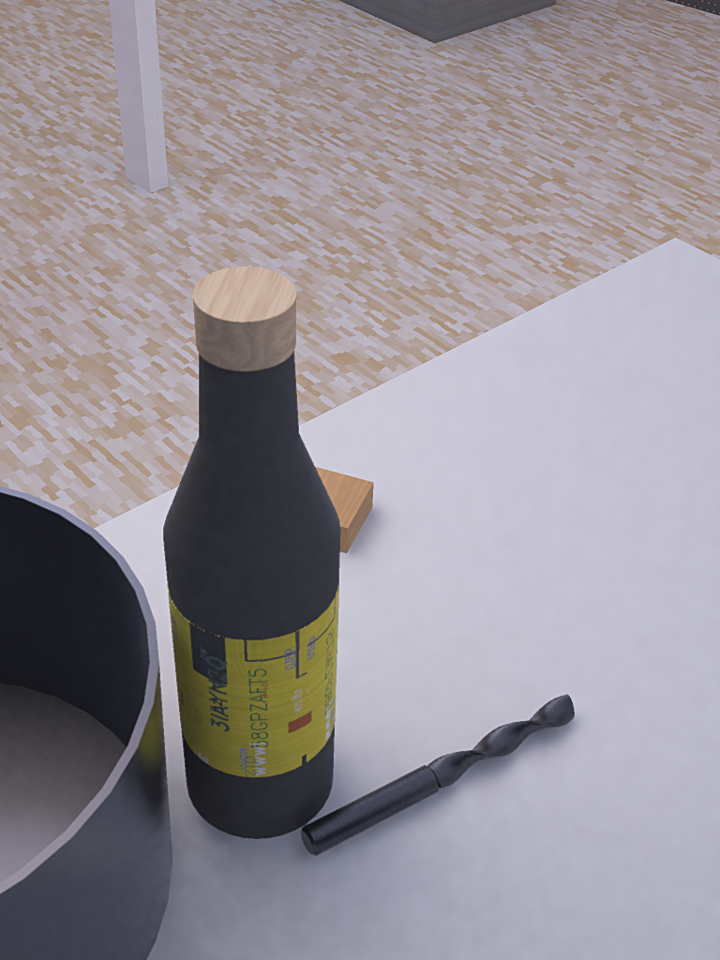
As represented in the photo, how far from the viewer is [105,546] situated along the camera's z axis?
449 mm

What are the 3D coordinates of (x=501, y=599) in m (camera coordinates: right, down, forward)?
(0.067, 0.057, 0.595)

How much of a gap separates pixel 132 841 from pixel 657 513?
0.347 m

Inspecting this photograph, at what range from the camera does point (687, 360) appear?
75.2 centimetres

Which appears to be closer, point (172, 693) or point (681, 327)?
point (172, 693)

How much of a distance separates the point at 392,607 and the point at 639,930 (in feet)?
0.610

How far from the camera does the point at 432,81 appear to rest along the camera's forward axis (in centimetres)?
285.9

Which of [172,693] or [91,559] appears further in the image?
[172,693]

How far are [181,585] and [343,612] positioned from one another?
18.1cm

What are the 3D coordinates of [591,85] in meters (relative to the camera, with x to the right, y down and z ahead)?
(0.528, -0.901, 2.867)

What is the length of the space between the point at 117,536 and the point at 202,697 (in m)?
0.192

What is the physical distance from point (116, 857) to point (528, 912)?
0.167 meters

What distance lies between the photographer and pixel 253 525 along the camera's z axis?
1.293 feet

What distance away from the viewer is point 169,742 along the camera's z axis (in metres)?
0.526

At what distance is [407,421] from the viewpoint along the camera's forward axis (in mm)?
698

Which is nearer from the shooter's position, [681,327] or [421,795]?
[421,795]

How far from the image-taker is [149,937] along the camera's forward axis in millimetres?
449

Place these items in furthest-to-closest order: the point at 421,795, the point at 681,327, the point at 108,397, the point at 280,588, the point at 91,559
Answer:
the point at 108,397 → the point at 681,327 → the point at 421,795 → the point at 91,559 → the point at 280,588

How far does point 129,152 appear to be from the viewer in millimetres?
2400

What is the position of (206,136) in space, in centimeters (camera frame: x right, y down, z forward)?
(-31.8, -71.4, 260.6)

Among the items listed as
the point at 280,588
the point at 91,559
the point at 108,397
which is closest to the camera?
the point at 280,588

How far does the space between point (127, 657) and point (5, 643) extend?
3.17 inches

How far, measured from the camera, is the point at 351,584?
23.62 inches
